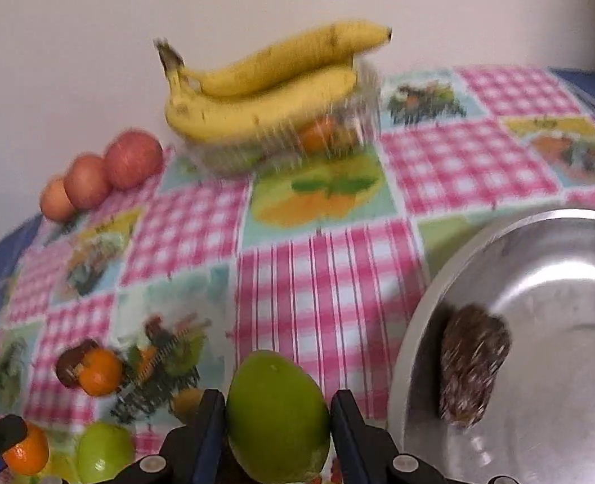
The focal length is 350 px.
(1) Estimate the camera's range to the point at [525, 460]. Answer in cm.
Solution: 11.4
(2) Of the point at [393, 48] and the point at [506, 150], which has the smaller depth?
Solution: point at [506, 150]
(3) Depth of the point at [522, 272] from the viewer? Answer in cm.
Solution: 16.5
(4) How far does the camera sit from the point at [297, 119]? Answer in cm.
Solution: 26.4
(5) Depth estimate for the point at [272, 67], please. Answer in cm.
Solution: 27.7
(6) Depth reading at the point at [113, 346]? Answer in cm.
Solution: 23.8
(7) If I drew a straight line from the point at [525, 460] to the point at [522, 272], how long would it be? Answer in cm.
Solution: 10.0
